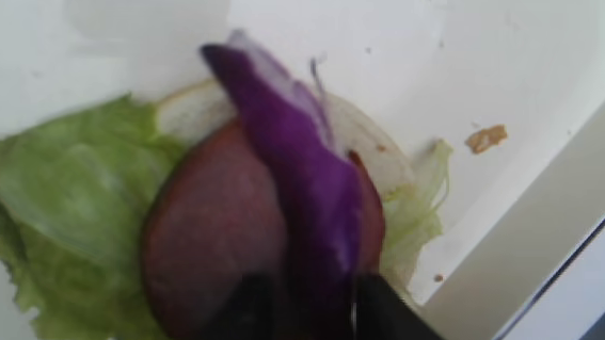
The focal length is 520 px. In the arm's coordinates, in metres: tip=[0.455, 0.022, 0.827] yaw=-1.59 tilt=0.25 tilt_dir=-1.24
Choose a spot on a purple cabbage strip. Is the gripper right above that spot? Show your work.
Purple cabbage strip: at (283, 118)
Spot straight below the gripper: (316, 313)
Gap right in the picture ≈ -0.006 m
Gap up in the picture ≈ 0.045 m
Picture right, in the arm's axes = (cos(yaw), sin(yaw)) = (cos(-1.59), sin(-1.59)) = (-0.019, -1.000)
Picture up, in the arm's axes = (-sin(yaw), cos(yaw)) = (1.000, -0.019)
Move = gap right × picture right + gap up × picture up = -0.006 × (-0.019, -1.000) + 0.045 × (1.000, -0.019) = (0.045, 0.005) m
Target = tip + move = (0.455, 0.022) + (0.045, 0.005) = (0.500, 0.027) m
Length of the move = √(0.045² + 0.005²) = 0.045 m
Lined up (within 0.02 m)? 0.045 ≥ 0.02, so no
